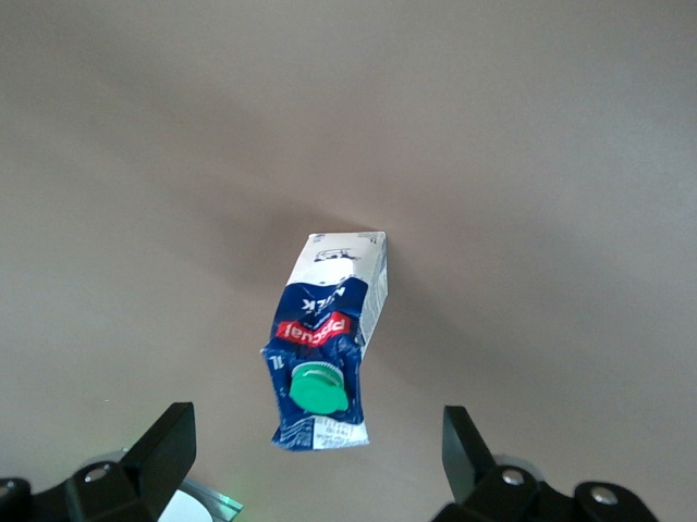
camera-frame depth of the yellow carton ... not found
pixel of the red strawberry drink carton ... not in this picture
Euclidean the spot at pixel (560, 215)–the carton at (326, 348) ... 0.252 m
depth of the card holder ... not found
